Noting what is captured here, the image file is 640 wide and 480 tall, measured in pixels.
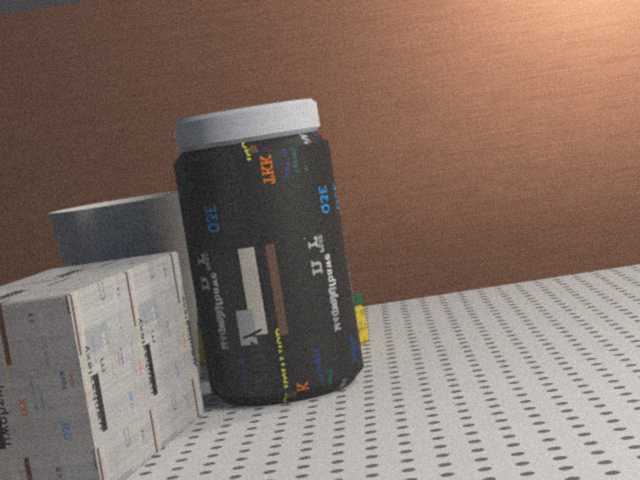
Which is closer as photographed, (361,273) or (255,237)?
(255,237)

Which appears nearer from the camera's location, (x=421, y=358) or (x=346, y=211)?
(x=421, y=358)

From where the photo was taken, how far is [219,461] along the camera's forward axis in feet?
1.625

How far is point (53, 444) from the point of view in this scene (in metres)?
0.468

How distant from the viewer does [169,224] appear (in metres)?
0.642

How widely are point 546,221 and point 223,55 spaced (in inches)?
12.47

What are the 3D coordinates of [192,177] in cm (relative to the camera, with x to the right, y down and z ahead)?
(-5.7, -2.8, 57.9)

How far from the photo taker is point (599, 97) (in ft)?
3.678

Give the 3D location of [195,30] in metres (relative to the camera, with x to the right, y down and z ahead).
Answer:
(-0.108, -0.182, 1.126)

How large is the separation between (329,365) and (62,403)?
0.496 feet

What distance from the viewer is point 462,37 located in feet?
3.674

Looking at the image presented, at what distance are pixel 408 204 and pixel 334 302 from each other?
1.826ft

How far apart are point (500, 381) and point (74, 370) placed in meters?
0.191

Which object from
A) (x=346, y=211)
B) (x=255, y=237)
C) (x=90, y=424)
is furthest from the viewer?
(x=346, y=211)

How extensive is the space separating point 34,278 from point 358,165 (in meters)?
0.604

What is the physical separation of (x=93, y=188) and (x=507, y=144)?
365 millimetres

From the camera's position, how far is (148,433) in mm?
517

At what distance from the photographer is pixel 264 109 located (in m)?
0.570

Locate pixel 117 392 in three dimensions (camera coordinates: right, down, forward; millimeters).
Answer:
(-77, 58, 492)

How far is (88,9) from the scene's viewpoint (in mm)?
1127

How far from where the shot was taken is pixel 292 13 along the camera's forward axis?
112.2cm

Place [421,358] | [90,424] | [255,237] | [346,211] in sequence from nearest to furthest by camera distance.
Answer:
[90,424]
[255,237]
[421,358]
[346,211]

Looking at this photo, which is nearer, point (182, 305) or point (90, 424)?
point (90, 424)
